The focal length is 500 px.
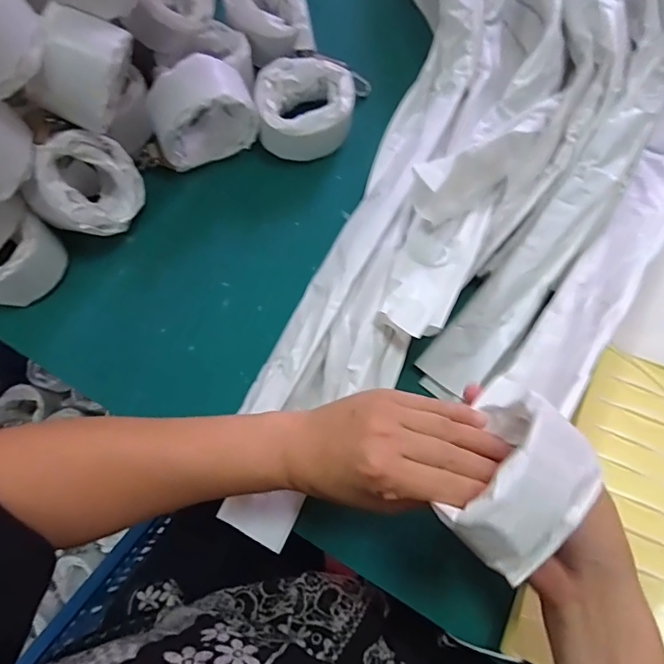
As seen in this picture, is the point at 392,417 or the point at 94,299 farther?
the point at 94,299

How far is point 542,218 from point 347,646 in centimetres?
39.4

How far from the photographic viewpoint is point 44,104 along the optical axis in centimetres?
39.5

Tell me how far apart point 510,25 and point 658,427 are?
460 mm

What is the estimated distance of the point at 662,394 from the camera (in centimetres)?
41.8

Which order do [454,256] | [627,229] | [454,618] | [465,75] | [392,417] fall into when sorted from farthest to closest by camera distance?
[465,75] > [627,229] > [454,256] > [454,618] > [392,417]

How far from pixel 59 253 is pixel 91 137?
0.112 m

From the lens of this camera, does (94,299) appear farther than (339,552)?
Yes

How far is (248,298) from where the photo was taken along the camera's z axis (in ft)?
1.522

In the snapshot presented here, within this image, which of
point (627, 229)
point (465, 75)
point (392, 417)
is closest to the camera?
point (392, 417)

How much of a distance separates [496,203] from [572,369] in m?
0.148

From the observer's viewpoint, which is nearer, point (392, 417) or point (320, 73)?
point (392, 417)

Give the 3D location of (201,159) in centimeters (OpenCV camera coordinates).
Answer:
(-13.5, -17.7, 50.9)

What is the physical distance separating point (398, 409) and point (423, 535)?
12.4 centimetres

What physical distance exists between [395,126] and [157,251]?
0.265 m

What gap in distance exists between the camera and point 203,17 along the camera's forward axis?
49.2cm

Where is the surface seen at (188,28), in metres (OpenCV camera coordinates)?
(-0.142, -0.301, 0.493)

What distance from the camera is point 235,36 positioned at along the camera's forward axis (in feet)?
1.750

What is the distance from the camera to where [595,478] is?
26.7 centimetres

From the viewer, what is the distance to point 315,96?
532mm

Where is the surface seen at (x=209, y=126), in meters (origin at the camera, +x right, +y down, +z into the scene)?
(-0.125, -0.209, 0.506)

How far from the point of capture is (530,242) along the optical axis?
426 millimetres

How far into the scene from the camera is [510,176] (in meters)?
0.412
